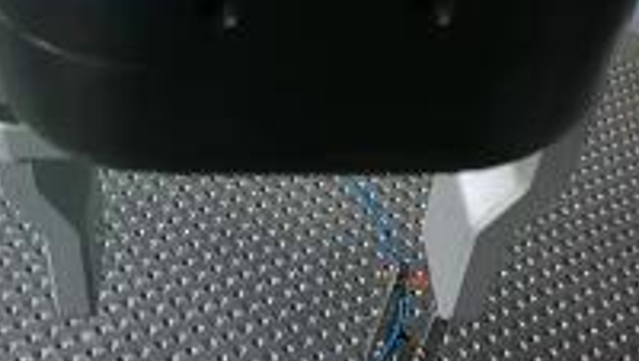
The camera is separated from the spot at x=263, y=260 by 68.5cm.
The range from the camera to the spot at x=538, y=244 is 75.5cm.
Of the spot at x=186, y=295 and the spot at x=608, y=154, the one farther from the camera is the spot at x=608, y=154.
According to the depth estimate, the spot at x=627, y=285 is 73.5cm from the camera.
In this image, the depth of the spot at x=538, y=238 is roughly 76.3cm.
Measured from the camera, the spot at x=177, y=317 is 62.4cm away.
